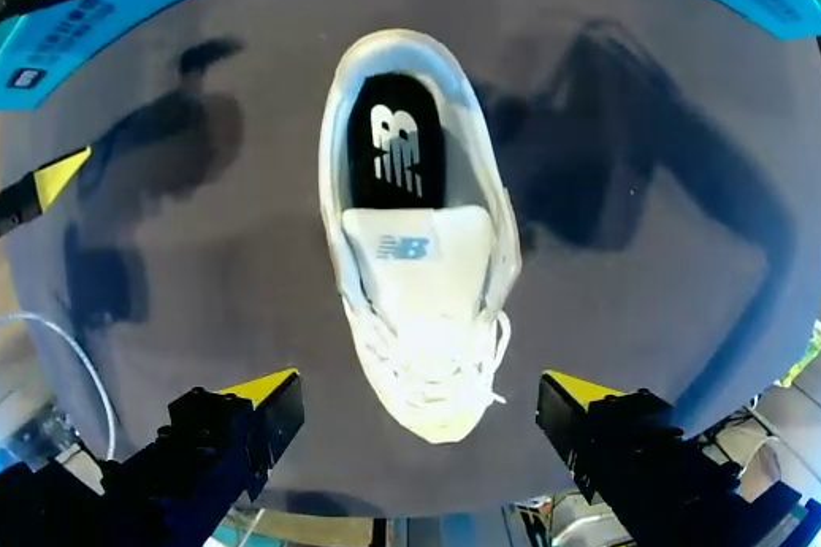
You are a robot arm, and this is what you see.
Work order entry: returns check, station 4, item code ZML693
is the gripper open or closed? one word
Open
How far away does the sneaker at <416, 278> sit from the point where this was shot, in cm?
about 15.2 cm
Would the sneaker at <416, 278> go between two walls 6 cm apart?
no
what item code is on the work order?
The item code is ZML693.
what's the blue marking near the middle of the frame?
It's a blue NB logo with stripes on its left side.
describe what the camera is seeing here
A single white New Balance sneaker sits on a dark, shiny round tabletop, with black and yellow gripper jaws at the bottom of the frame.
